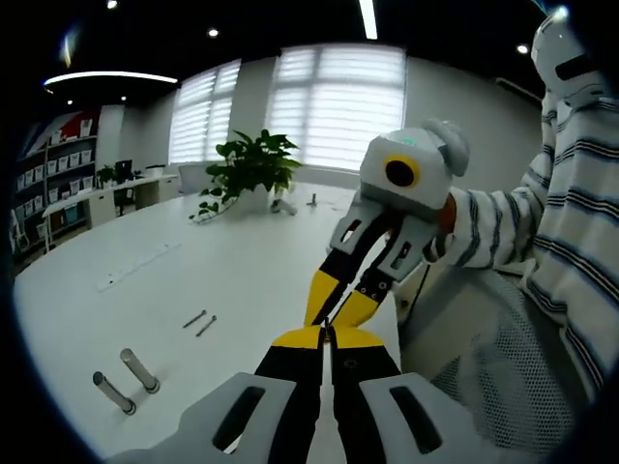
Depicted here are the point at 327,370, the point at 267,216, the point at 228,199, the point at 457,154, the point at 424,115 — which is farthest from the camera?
the point at 424,115

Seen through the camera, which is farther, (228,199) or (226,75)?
(226,75)

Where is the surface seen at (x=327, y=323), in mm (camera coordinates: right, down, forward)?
(3, 63, 139)

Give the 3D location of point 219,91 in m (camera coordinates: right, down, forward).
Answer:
(-1.741, -2.429, 2.447)

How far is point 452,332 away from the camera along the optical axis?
22.5cm

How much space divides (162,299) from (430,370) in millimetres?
466

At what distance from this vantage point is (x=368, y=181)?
0.163 m

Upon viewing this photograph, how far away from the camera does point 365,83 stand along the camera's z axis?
1.960 m

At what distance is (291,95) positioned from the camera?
2.201m

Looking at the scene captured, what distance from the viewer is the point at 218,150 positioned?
0.759 meters

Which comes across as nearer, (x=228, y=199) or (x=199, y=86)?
(x=228, y=199)

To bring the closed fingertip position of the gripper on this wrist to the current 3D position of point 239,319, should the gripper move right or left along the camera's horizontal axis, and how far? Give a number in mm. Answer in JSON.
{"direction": "left", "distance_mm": 137}

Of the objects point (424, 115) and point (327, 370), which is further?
point (424, 115)

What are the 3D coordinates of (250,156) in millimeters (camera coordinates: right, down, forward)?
(-300, -330, 756)

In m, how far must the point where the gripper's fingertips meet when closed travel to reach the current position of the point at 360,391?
0.064

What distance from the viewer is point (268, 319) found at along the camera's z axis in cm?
30.0

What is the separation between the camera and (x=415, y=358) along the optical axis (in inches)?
10.27

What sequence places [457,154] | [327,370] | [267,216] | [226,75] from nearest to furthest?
[457,154] → [327,370] → [267,216] → [226,75]

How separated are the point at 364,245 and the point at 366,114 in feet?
8.092

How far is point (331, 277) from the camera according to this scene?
153mm

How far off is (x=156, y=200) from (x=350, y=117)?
2.989m

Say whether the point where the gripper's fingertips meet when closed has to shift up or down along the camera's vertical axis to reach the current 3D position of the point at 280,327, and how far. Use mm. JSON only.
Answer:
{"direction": "down", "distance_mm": 80}

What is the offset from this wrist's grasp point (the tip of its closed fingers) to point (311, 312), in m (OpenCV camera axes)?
(-0.012, -0.003, 0.028)

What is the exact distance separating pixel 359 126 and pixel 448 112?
1.126 meters

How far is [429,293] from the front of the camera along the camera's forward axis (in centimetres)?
28.6

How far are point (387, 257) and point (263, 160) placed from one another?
730 mm

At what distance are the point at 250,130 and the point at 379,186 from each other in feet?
9.570
